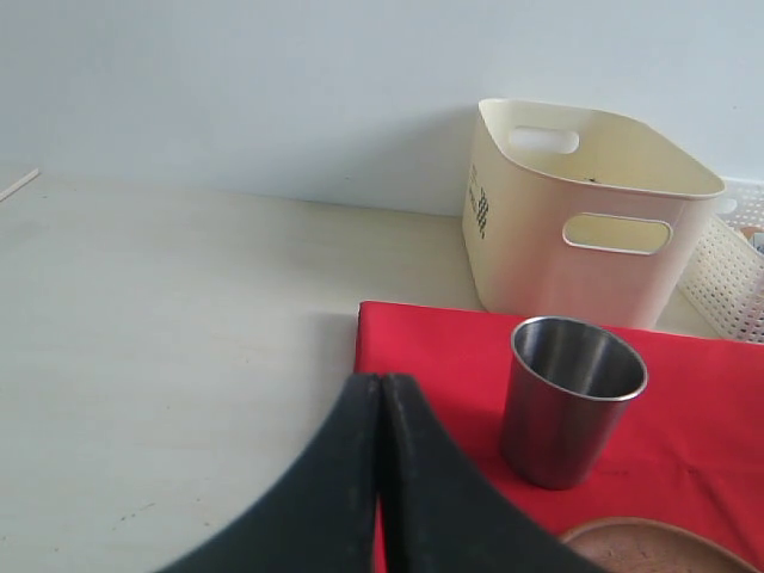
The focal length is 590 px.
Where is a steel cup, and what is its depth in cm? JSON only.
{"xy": [573, 401], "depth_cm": 30.5}
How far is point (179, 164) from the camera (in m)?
0.666
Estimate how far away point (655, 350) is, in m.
0.459
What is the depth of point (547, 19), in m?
0.580
